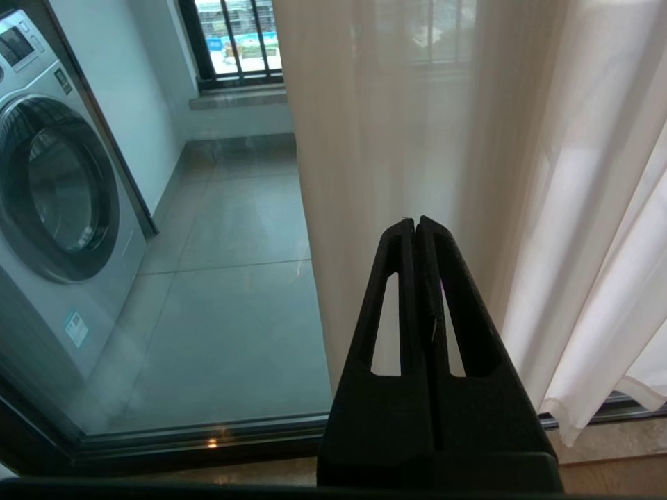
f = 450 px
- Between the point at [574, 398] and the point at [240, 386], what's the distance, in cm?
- 66.3cm.
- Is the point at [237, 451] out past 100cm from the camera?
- No.
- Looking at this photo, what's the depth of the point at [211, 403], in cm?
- 89.6cm.
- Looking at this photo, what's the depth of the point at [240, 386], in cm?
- 91.7cm.
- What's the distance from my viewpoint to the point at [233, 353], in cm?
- 95.5cm.
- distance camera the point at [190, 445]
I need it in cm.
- 83.2cm.
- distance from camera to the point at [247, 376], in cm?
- 92.8cm.
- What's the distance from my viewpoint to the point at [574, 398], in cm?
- 82.5cm.
